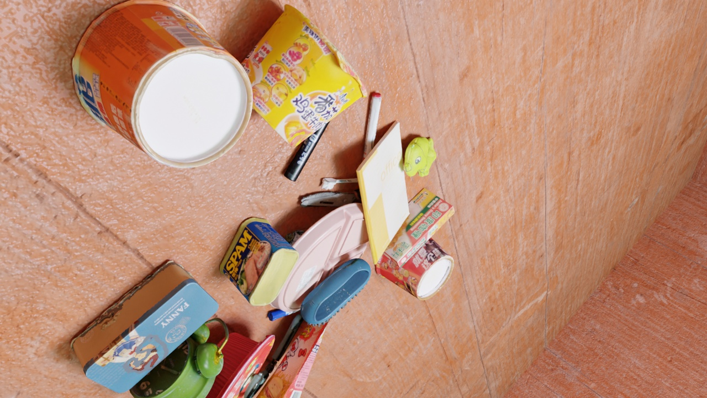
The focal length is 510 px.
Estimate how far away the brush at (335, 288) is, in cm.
84.3
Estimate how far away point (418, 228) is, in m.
0.97
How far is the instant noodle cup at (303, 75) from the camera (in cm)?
59.0
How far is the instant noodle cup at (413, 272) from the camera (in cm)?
103.7
